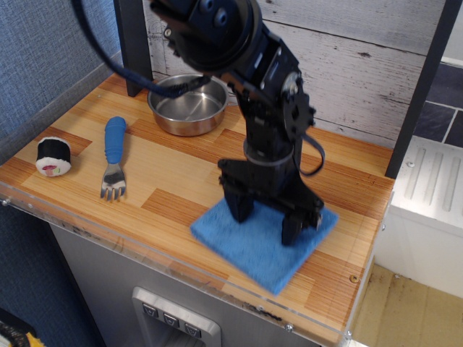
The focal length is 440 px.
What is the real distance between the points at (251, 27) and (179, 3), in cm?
4.4
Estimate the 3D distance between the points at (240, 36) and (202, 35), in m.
0.023
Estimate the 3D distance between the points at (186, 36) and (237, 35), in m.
0.026
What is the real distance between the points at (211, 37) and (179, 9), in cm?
2.0
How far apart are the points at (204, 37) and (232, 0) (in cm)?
2.3
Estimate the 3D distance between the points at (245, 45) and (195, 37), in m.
0.026
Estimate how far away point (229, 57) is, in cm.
22.0
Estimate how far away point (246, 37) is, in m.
0.215
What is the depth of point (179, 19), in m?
0.193
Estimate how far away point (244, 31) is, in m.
0.214
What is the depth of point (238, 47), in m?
0.216
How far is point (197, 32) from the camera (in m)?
0.197
